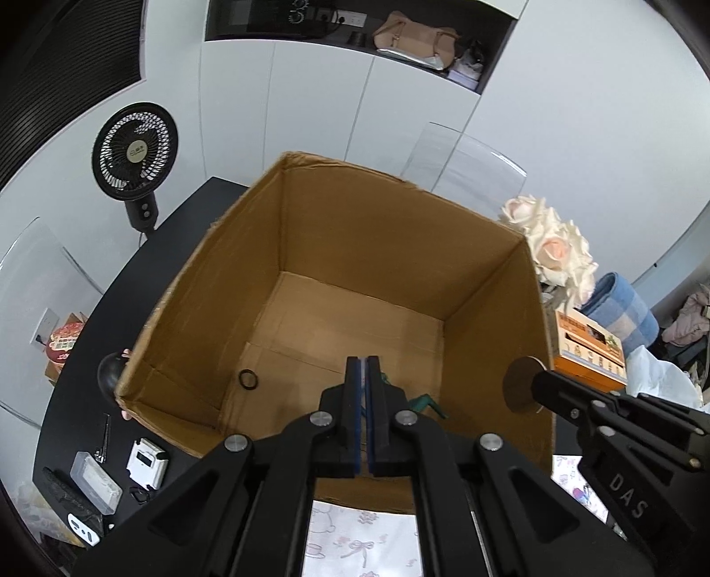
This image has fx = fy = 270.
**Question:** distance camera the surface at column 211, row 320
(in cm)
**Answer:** About 23.1 cm

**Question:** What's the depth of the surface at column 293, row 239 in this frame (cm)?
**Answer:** About 35.4 cm

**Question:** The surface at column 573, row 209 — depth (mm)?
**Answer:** About 963 mm

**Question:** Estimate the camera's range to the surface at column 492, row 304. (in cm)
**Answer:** About 30.9 cm

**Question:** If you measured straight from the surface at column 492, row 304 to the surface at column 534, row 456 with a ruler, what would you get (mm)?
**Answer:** About 192 mm

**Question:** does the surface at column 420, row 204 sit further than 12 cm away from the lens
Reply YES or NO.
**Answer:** YES

